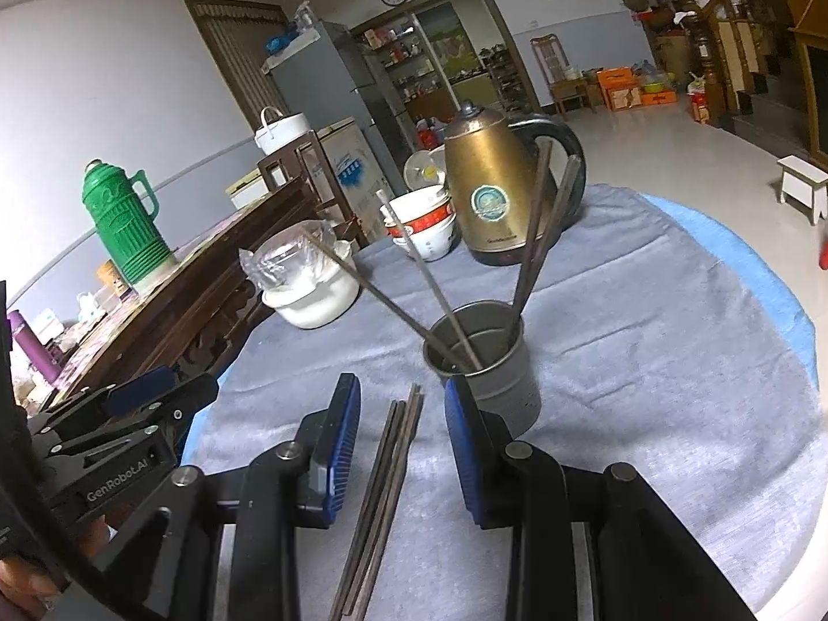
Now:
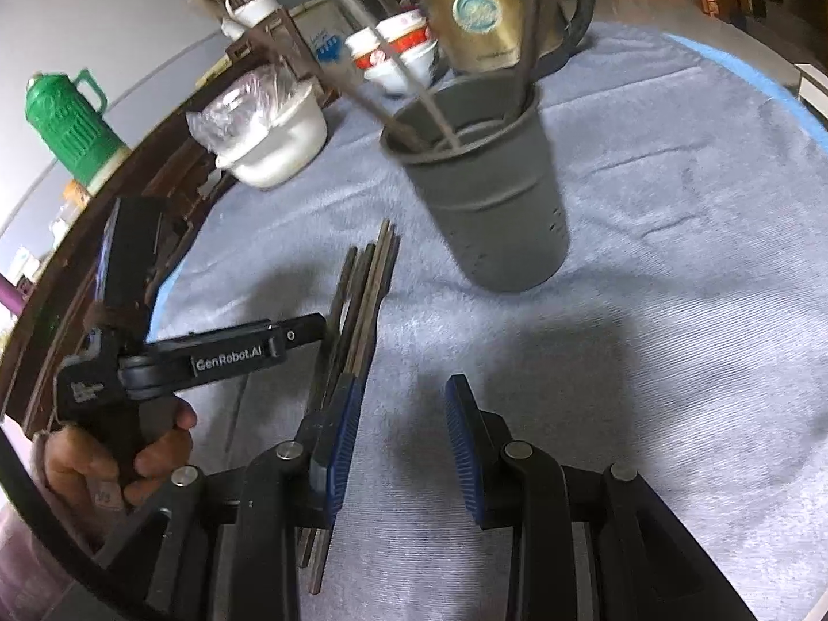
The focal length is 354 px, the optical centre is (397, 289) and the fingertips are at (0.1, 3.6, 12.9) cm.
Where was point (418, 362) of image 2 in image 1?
[436, 485]
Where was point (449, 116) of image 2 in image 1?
[465, 328]
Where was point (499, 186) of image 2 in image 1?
[496, 387]
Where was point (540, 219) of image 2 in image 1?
[520, 400]
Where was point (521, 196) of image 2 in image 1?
[509, 390]
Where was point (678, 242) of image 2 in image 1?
[615, 404]
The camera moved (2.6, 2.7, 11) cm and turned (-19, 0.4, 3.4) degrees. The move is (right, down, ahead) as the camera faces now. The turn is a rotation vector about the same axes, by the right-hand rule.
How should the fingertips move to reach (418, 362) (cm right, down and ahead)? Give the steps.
In image 1: (436, 485)
Lens distortion: too large to triangulate
Estimated depth ≈ 19.4 cm
Right of the camera = (x - centre x) * depth / focal length = (418 - 397) * 19.4 / 354 = 1.2 cm
Down from the camera = (y - centre y) * depth / focal length = (362 - 289) * 19.4 / 354 = 4.0 cm
Offset = (right, down, depth) - fingertips = (1.2, 4.0, 19.4) - (0.1, 3.6, 12.9) = (1.1, 0.4, 6.5) cm
Is that point where the fingertips would close? no
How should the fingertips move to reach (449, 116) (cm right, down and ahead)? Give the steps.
In image 1: (465, 328)
Lens distortion: too large to triangulate
Estimated depth ≈ 17.4 cm
Right of the camera ≈ 2.8 cm
Down from the camera ≈ -9.4 cm
Offset = (right, down, depth) - fingertips = (2.8, -9.4, 17.4) - (0.1, 3.6, 12.9) = (2.7, -13.0, 4.5) cm
Is that point where the fingertips would close? no
